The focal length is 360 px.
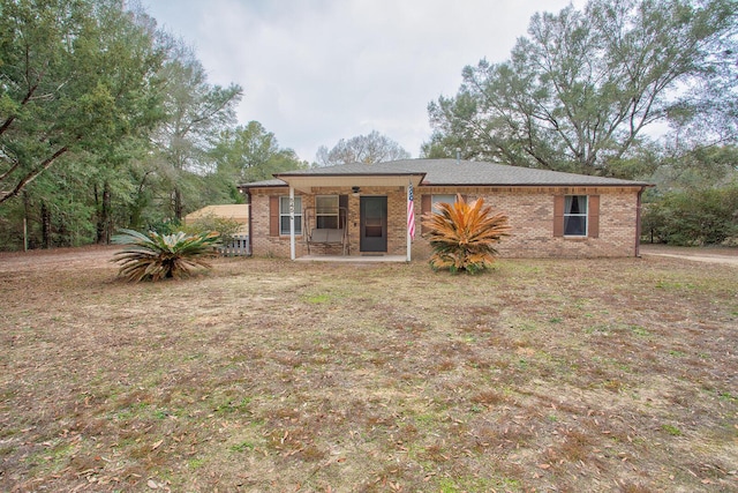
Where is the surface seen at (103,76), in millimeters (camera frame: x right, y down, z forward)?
(-5275, -3364, 7109)

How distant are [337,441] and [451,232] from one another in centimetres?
633

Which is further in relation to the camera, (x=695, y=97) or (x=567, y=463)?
(x=695, y=97)

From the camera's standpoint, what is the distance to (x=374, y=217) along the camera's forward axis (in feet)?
39.4

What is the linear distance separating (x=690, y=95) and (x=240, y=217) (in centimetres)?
2566

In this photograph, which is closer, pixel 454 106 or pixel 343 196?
pixel 343 196

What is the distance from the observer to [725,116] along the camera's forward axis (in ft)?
58.3

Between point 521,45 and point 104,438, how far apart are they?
28.4m

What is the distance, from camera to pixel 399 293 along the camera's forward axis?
5816mm

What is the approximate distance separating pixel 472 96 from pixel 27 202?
25.4m

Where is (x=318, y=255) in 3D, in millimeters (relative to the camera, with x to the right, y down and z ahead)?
(-1665, 306, 11891)

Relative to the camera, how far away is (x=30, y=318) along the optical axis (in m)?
4.34

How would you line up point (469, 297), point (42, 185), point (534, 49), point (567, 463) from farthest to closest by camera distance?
point (534, 49) → point (42, 185) → point (469, 297) → point (567, 463)

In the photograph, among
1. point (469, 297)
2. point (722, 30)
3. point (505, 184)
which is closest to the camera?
point (469, 297)

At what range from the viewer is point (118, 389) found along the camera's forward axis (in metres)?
2.51

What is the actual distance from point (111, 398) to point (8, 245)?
71.8ft

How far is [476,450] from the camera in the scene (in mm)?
1845

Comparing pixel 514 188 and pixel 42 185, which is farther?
pixel 42 185

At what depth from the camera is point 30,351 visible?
10.6 feet

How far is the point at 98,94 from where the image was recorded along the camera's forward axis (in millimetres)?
6492

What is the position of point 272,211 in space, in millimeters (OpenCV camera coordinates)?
(-3244, -1166, 12070)

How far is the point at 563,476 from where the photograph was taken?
1.65 metres

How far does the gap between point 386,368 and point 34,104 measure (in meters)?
8.28
